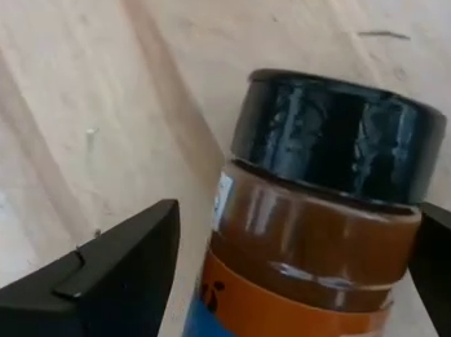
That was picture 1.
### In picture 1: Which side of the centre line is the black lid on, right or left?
right

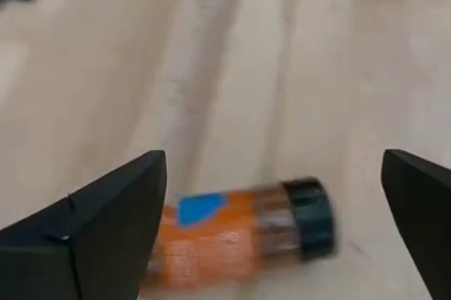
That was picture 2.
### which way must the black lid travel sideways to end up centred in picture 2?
left

